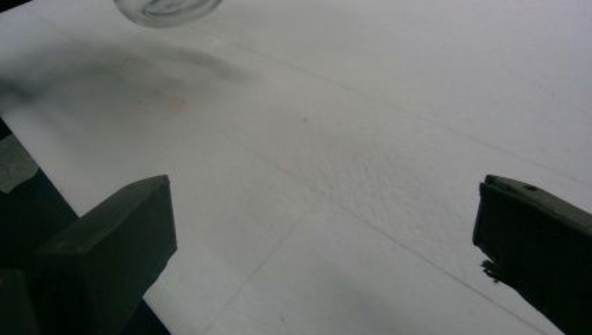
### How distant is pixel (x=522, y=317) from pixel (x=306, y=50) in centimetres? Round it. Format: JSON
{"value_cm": 25}

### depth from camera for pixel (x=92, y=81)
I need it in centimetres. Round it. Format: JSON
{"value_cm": 30}

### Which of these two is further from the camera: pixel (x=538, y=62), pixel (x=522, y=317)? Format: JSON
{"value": "pixel (x=538, y=62)"}

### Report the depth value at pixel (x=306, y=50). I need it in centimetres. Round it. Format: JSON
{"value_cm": 29}

